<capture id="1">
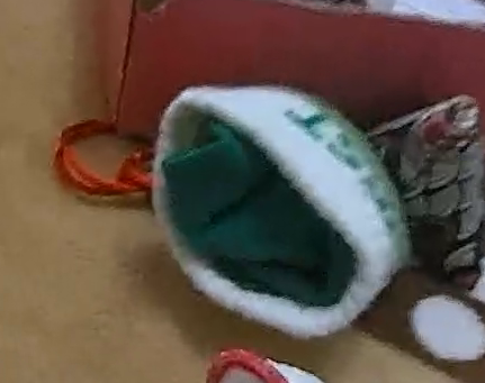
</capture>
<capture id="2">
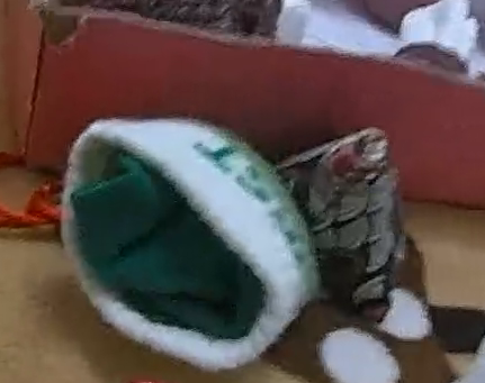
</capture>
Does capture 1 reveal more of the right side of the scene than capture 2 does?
no

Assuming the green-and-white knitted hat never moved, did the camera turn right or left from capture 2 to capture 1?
left

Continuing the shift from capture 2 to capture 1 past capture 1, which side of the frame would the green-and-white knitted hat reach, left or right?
right

